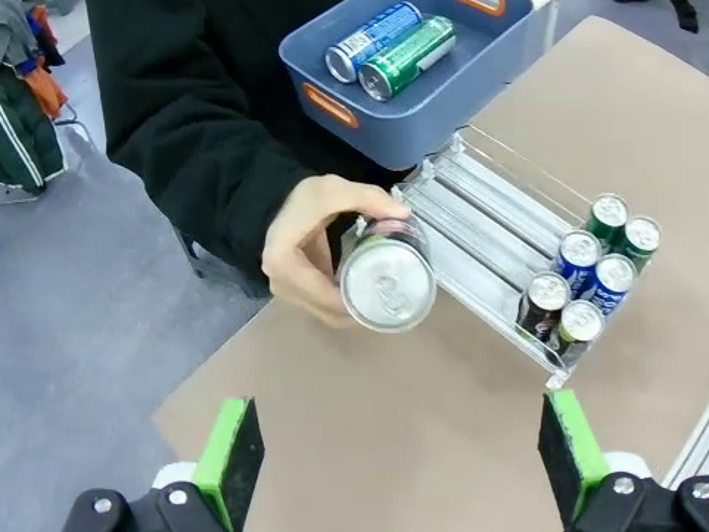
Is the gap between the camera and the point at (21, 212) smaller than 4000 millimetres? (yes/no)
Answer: Yes
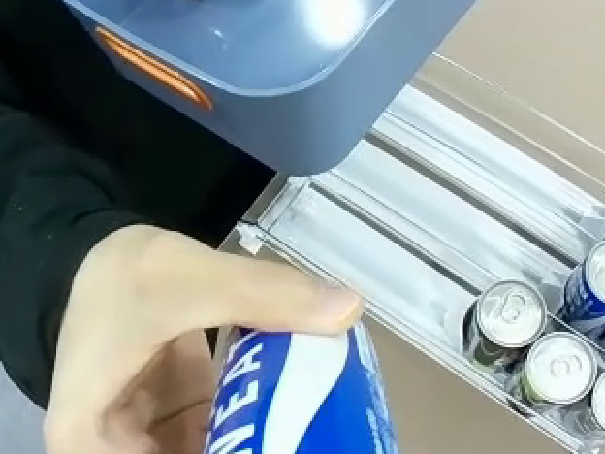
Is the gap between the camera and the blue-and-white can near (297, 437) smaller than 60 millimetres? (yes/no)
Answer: No
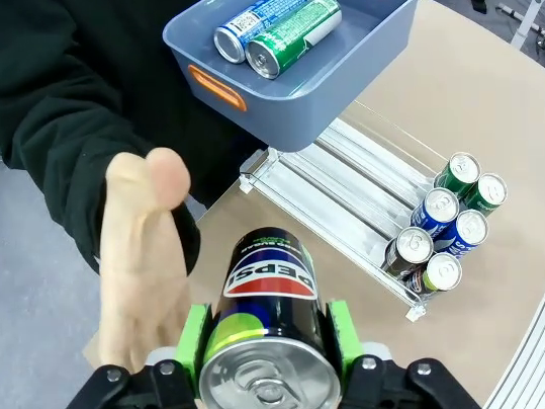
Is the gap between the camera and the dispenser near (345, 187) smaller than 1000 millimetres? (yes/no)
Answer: Yes
